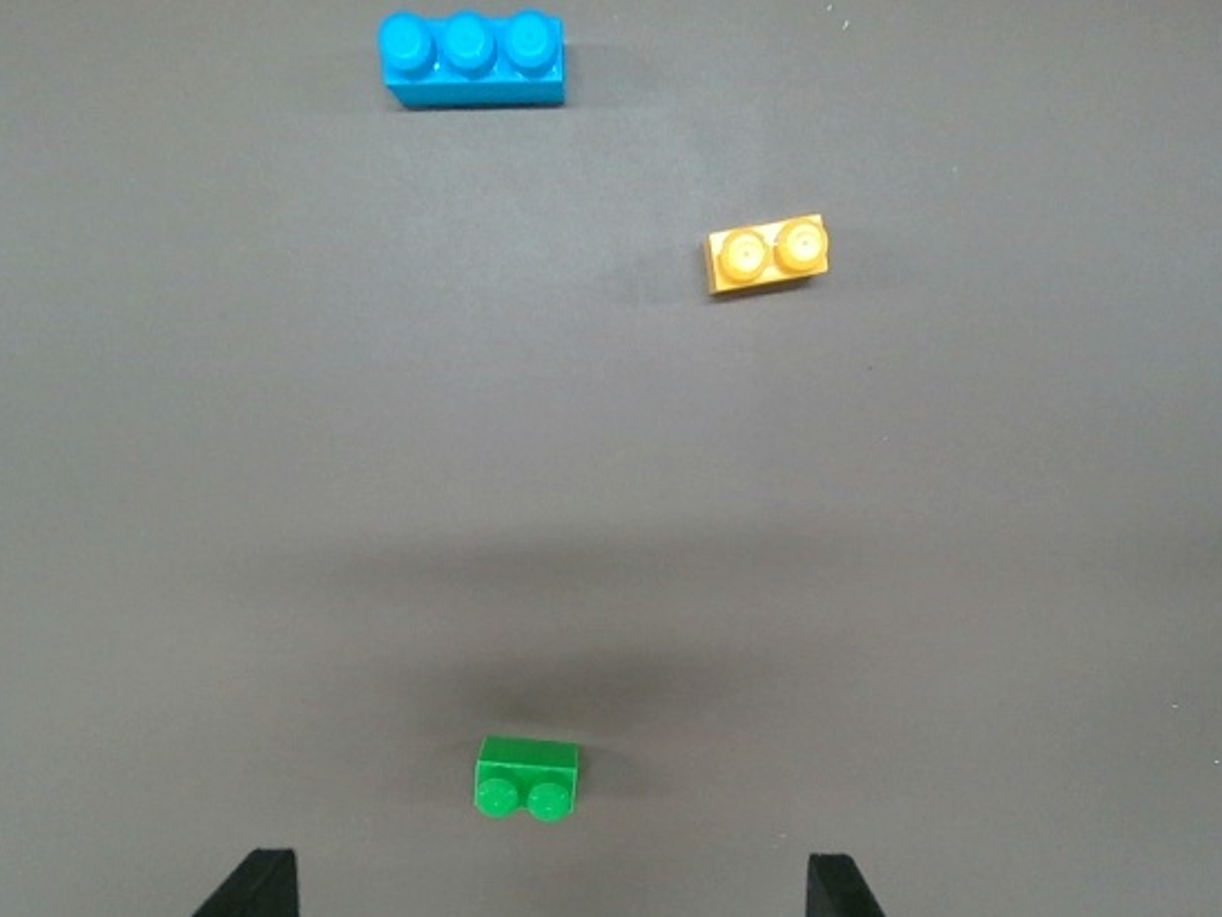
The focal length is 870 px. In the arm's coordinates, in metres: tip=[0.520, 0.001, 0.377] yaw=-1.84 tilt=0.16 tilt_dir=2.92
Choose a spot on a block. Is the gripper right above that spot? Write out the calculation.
Block: pixel (462, 61)
Where the gripper would land: (589, 497)
Error right in the image ~ -0.060 m
Error up in the image ~ 0.237 m
Image right, in the arm's axes = (cos(yaw), sin(yaw)) = (cos(-1.84), sin(-1.84)) = (-0.266, -0.964)
Image up, in the arm's axes = (-sin(yaw), cos(yaw)) = (0.964, -0.266)
Move = error right * image right + error up * image up = -0.060 * (-0.266, -0.964) + 0.237 * (0.964, -0.266) = (0.244, -0.005) m
Target = tip + move = (0.520, 0.001) + (0.244, -0.005) = (0.764, -0.004) m
Length of the move = sqrt(0.244**2 + (-0.005)**2) = 0.244 m
Lined up (within 0.02 m)? 0.244 >= 0.02, so no
